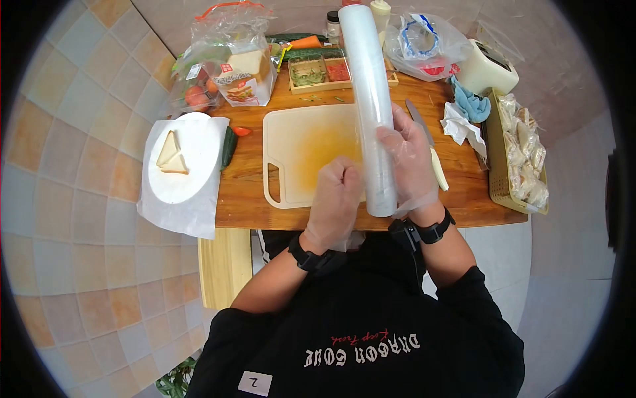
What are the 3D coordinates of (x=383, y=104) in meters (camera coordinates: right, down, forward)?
(0.095, -0.124, 0.231)

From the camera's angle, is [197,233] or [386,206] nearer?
[386,206]

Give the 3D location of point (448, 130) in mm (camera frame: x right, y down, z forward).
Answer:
(351, -177, 408)

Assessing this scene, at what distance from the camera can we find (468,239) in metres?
1.040

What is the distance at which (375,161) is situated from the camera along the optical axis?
264mm

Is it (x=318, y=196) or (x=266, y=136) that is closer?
(x=318, y=196)

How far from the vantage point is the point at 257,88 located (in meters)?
0.417

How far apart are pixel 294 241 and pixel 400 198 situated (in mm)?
180

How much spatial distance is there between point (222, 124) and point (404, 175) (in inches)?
16.86

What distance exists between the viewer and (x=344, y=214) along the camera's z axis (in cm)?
27.8

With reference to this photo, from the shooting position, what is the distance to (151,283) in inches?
21.09

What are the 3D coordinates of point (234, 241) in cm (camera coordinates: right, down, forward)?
(-28.3, 15.4, 72.1)

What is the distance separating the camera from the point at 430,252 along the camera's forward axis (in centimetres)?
30.7

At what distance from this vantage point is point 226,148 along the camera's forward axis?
44.2cm

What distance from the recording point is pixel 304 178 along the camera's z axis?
432 millimetres

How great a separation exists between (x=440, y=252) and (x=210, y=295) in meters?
0.798

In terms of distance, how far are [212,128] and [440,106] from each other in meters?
0.621

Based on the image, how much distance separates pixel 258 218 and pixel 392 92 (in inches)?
18.84

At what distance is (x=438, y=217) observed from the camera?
0.262 meters

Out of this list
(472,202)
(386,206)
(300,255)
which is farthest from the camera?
(472,202)

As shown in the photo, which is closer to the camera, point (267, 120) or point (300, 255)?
point (300, 255)

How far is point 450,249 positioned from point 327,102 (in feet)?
1.381

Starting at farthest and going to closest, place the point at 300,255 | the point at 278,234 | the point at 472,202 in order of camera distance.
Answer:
the point at 278,234, the point at 472,202, the point at 300,255
